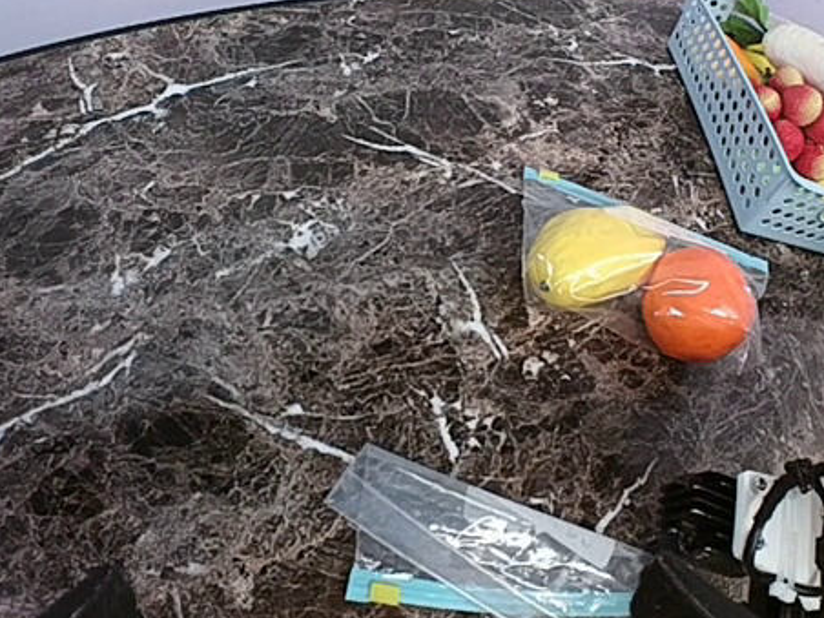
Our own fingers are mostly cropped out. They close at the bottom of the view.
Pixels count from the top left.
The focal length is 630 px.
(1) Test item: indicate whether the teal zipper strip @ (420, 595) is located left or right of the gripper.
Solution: right
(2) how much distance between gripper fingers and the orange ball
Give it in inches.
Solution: 12.4
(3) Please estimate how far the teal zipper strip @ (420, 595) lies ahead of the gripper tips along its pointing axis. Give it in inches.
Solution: 5.0
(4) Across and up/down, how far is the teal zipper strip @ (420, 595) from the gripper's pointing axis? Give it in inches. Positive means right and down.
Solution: [0.7, 6.7]
